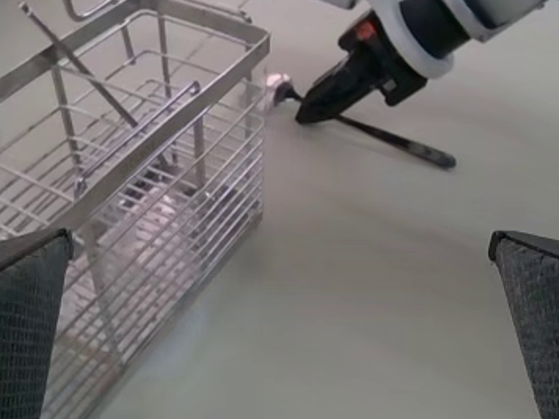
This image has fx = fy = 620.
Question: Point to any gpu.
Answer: I can't tell, because I don't see any gpu.

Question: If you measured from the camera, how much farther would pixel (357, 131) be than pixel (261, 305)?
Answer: by 10.5 cm

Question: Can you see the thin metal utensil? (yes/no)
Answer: yes

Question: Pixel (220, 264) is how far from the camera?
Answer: 36.1 cm or so.

